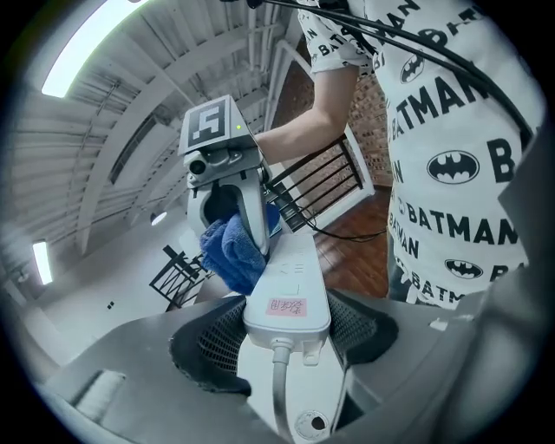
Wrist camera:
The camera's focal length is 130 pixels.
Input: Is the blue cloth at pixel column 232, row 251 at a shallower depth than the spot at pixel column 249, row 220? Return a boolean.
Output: true
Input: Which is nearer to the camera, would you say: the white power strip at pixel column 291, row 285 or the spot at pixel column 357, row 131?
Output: white power strip at pixel column 291, row 285
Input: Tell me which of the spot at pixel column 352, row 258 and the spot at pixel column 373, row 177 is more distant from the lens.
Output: spot at pixel column 373, row 177
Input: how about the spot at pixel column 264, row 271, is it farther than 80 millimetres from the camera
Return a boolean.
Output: true
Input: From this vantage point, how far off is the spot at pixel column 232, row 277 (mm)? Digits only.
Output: 111
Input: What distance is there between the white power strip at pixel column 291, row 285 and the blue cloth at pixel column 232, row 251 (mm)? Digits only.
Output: 53
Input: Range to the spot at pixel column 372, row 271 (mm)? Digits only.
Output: 921
